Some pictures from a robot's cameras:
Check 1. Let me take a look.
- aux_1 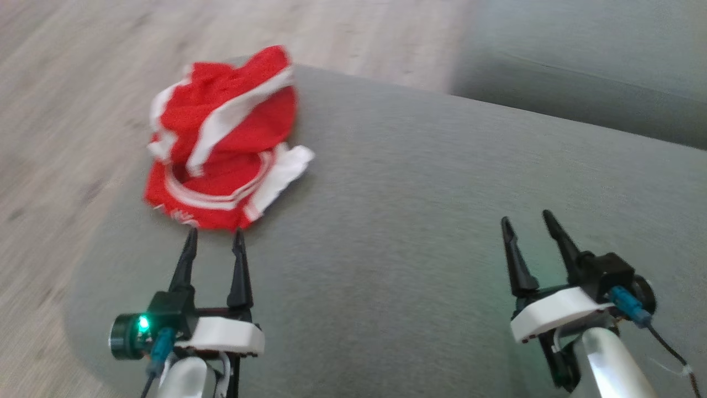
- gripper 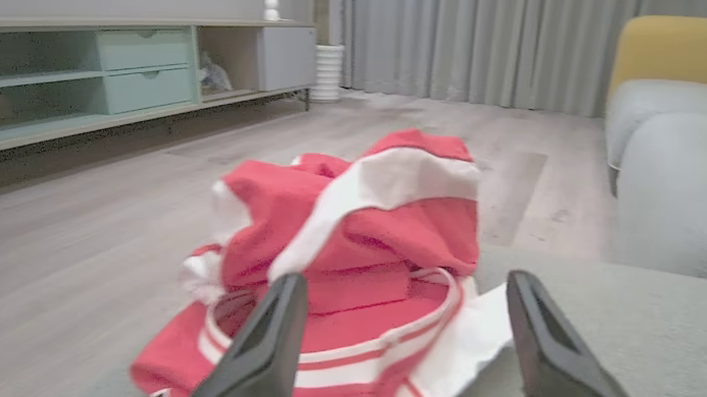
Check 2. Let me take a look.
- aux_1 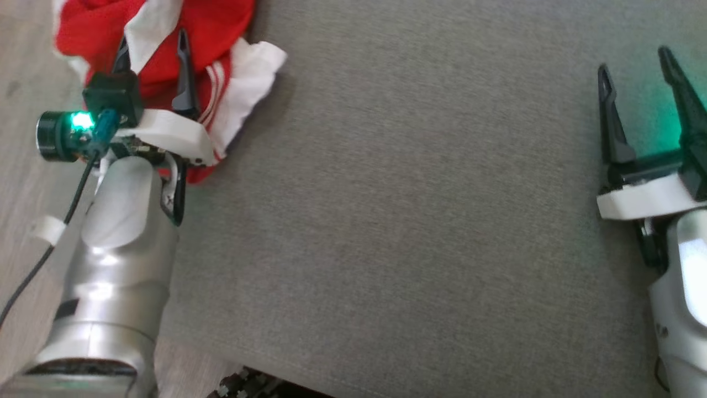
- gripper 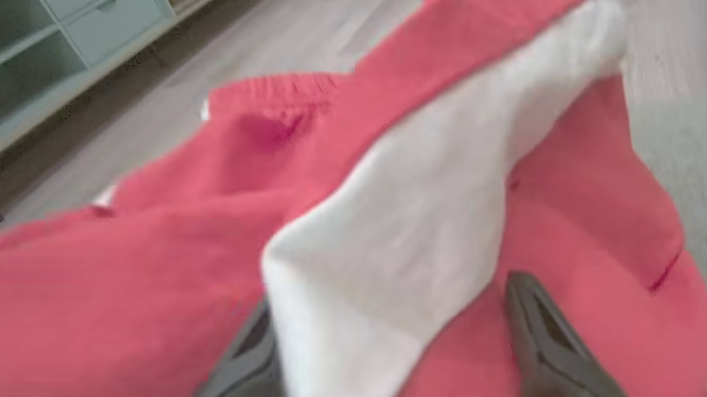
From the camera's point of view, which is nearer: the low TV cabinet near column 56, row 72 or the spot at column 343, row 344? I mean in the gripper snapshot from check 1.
the spot at column 343, row 344
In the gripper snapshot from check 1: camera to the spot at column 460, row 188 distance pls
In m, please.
0.35 meters
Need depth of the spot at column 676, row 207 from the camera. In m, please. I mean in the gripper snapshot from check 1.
0.72 meters
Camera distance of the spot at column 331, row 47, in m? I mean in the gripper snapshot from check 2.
1.65 meters
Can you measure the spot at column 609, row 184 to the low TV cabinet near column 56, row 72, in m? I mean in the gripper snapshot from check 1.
2.04 meters
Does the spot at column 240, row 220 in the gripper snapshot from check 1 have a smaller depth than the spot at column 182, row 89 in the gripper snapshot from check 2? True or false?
true
